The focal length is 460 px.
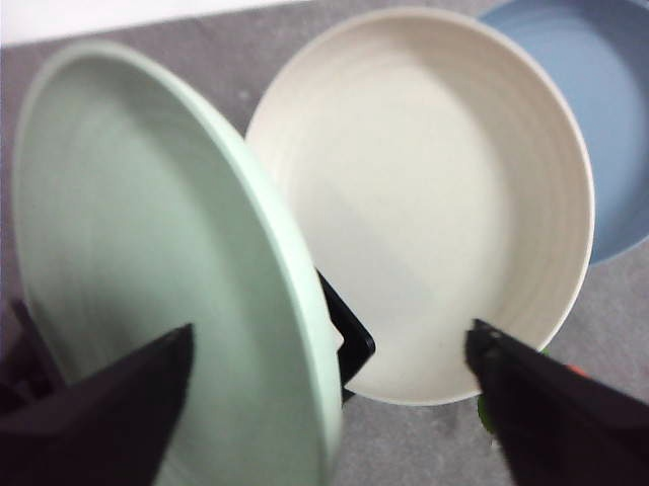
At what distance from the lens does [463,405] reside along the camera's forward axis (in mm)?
310

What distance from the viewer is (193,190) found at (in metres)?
0.166

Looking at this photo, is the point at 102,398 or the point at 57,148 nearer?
the point at 102,398

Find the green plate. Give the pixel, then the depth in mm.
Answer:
(133, 254), 198 mm

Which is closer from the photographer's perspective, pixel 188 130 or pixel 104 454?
pixel 104 454

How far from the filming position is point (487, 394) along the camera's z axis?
0.120 m

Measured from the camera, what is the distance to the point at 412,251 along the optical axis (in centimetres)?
25.0

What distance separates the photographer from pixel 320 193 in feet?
0.910

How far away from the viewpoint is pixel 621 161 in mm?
316

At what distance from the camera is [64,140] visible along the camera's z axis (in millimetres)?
197

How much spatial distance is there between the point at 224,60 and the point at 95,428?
444 millimetres

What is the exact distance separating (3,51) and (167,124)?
0.372 m

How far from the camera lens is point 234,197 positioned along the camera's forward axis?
0.146 metres

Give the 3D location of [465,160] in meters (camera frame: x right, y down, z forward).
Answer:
(0.067, -0.042, 0.230)

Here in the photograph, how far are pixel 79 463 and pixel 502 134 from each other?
20.2 cm

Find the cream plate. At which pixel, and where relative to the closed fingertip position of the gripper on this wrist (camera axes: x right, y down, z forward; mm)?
(436, 203), offset (55, -48, 109)

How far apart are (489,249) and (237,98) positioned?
0.988 feet

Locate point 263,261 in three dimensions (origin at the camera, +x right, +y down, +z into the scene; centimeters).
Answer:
(-2.2, 0.6, 14.4)

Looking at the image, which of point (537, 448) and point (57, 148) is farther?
point (57, 148)
